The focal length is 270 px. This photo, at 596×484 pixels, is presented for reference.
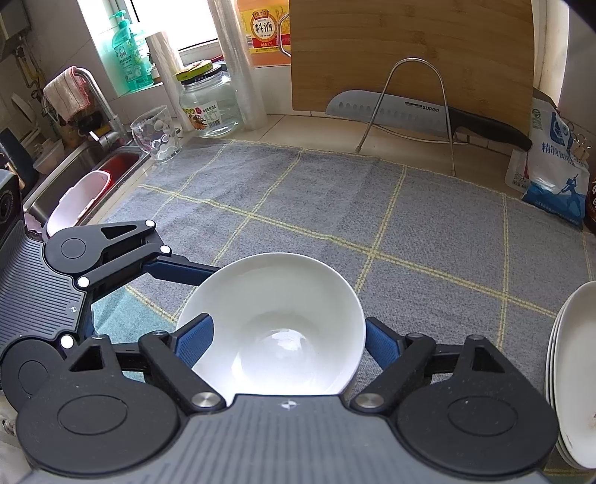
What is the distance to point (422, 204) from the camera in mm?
301

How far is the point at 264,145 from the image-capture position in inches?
17.07

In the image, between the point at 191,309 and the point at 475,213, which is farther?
the point at 475,213

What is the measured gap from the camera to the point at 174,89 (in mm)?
471

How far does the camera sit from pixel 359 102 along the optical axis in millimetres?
336

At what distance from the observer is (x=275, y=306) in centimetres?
17.4

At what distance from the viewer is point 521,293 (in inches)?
8.16

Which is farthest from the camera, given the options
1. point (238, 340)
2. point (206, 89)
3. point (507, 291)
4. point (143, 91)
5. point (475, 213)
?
point (143, 91)

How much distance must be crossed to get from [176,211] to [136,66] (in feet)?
1.962

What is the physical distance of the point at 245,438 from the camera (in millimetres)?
45

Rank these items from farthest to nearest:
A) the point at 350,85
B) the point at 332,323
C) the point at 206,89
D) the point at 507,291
the point at 206,89 > the point at 350,85 > the point at 507,291 > the point at 332,323

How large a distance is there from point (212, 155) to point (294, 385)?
0.419 metres

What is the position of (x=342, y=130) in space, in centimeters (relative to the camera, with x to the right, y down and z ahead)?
(9.3, -21.3, 43.3)

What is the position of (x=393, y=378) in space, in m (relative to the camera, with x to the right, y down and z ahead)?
(0.028, 0.033, 0.065)

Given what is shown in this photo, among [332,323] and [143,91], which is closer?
[332,323]

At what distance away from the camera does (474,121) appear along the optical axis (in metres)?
0.267

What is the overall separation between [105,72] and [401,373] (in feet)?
3.304

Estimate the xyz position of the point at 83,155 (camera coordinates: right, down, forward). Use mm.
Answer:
(-793, -387, 808)

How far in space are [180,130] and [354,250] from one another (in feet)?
1.710

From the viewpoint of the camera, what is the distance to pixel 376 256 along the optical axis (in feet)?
0.892

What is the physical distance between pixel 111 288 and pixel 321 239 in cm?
21.2

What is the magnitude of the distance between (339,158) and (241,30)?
279mm

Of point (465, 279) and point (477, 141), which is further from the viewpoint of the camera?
point (477, 141)
